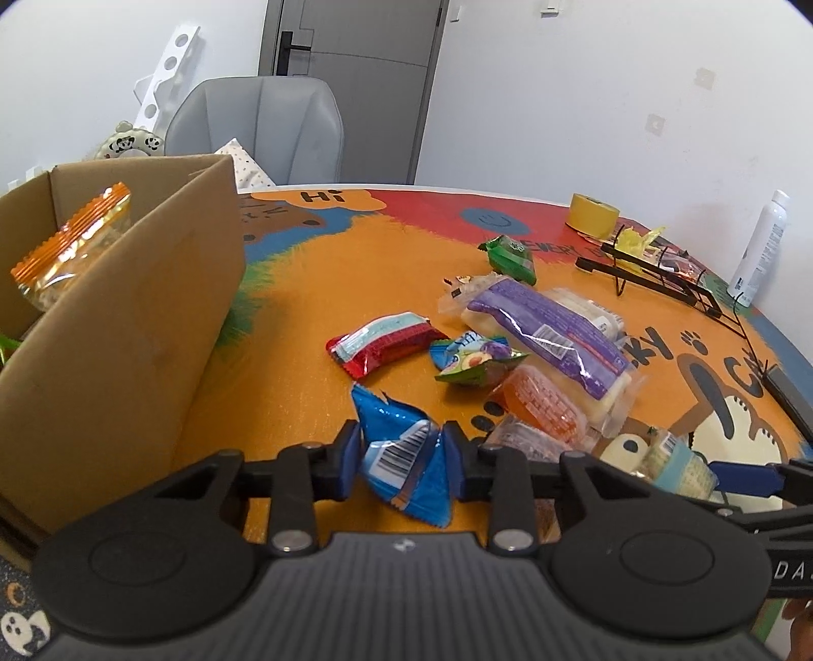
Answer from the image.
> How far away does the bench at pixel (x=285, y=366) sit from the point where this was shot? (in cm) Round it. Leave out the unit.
21
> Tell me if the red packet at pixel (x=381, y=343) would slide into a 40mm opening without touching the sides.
Yes.
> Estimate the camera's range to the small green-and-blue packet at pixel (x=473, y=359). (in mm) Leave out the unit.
193
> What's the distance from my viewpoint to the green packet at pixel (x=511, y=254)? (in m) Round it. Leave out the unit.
0.31
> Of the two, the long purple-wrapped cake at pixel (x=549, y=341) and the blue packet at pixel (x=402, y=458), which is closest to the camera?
blue packet
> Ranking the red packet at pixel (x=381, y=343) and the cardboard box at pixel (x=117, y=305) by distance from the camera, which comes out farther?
red packet
